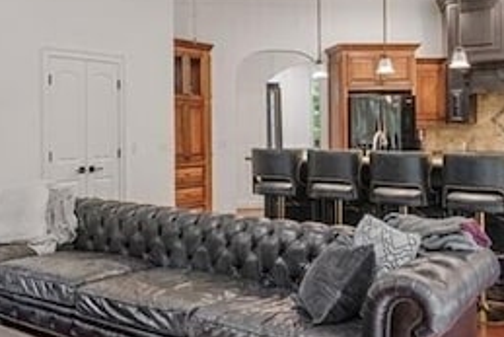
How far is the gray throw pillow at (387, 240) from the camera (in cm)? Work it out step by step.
Endpoints: (353, 232), (417, 256)
Physical size ≈ 32.4 cm
Apparent size = √((417 − 353)² + (256 − 232)²) = 68 px
Focal length ≈ 610 px
Depth = focal length × physical size / apparent size = 610 × 32.4 / 68 = 290.6 cm
